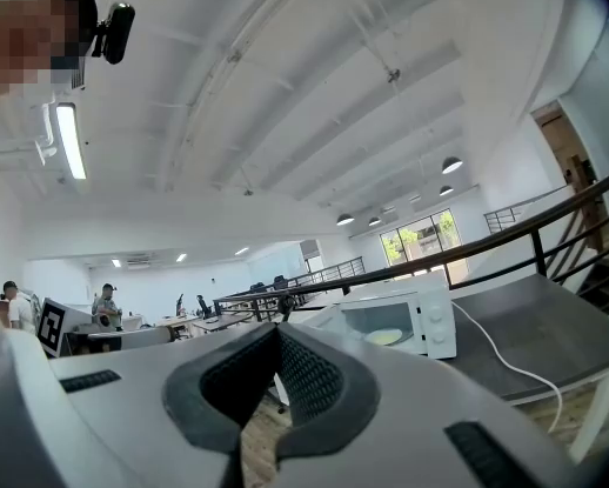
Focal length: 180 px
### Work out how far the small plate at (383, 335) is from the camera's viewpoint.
I'd say 72.6 centimetres.

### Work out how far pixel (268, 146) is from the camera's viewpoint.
I'd say 342.8 centimetres.

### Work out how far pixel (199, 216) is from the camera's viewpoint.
I'd say 361.4 centimetres.

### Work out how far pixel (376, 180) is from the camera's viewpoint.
I'd say 554.6 centimetres.

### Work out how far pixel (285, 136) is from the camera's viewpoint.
I'd say 330.3 centimetres.

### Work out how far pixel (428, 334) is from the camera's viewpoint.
I'd say 52.0 centimetres.

